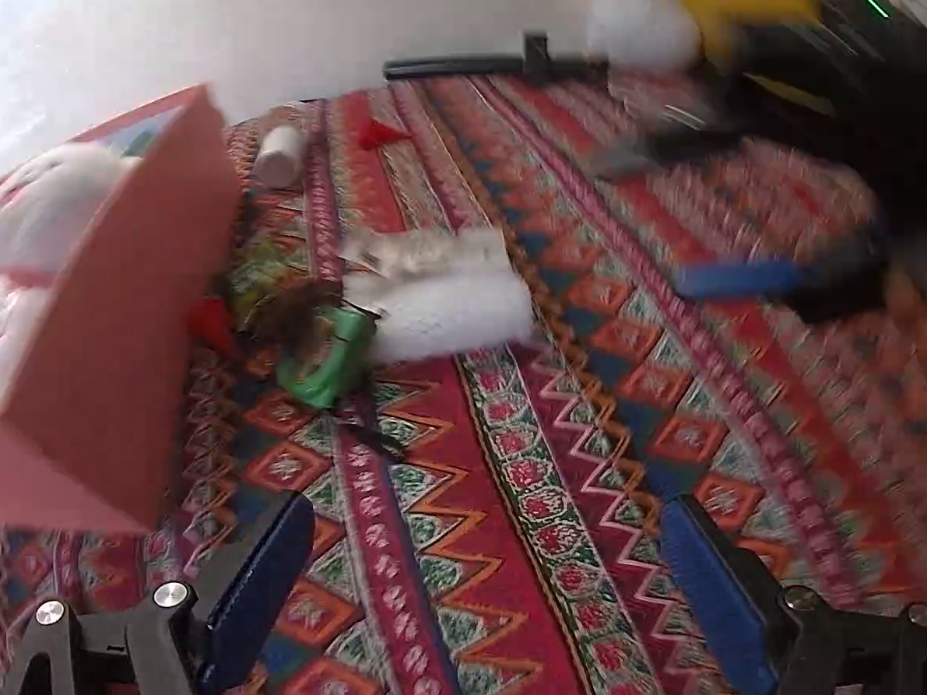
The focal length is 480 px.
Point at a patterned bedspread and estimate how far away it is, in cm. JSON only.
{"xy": [482, 616], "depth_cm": 16.1}
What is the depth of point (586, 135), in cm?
38.6
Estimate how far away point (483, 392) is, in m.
0.222
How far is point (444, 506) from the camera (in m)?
0.189
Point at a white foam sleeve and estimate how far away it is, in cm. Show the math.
Location: (451, 313)
Edges: (382, 318), (532, 312)
Apparent size = sqrt((532 - 382)^2 + (318 - 312)^2) = 150 px
Actual size: about 7.6 cm
Depth = focal length * actual size / apparent size = 480 * 7.6 / 150 = 24.3 cm
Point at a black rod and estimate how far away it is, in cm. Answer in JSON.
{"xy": [466, 65], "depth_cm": 53.4}
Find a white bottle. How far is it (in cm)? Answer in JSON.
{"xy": [283, 157], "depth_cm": 36.1}
